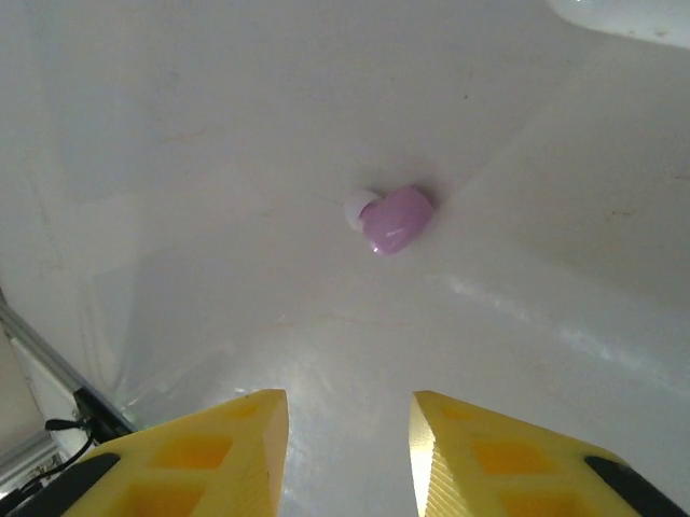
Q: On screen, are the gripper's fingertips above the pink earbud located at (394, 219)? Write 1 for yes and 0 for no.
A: 0.
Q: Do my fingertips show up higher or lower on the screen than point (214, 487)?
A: In the image, the fingertips appear higher than point (214, 487).
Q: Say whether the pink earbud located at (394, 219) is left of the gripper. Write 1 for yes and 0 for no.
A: 0
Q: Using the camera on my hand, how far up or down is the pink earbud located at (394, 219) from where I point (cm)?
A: Should be 2.8 centimeters up.
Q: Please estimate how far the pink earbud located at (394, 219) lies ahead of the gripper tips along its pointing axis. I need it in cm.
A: 4.3 centimeters.
